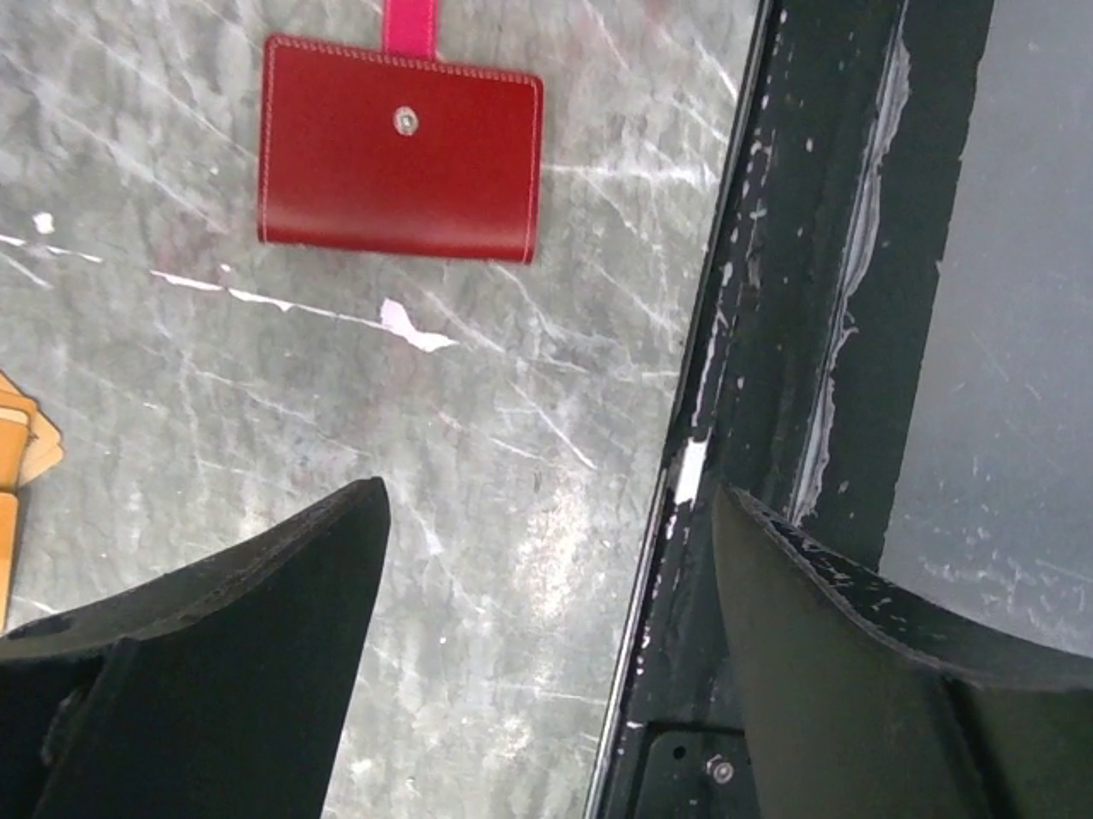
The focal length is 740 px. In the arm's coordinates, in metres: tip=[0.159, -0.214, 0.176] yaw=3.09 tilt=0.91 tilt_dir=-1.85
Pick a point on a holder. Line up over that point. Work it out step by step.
Holder: pixel (400, 149)
Where the gripper would land: (454, 450)
Error right in the image ≈ -0.024 m
Error up in the image ≈ 0.116 m
Image right, in the arm's axes = (cos(yaw), sin(yaw)) = (cos(3.09), sin(3.09)) = (-0.999, 0.052)
Image up, in the arm's axes = (-sin(yaw), cos(yaw)) = (-0.052, -0.999)
Move = error right * image right + error up * image up = -0.024 * (-0.999, 0.052) + 0.116 * (-0.052, -0.999) = (0.018, -0.117) m
Goal = tip + move = (0.159, -0.214) + (0.018, -0.117) = (0.177, -0.331) m
Length of the move = sqrt(0.018^2 + (-0.117)^2) = 0.118 m
Lined up before moving (within 0.02 m)? 0.118 >= 0.02, so no
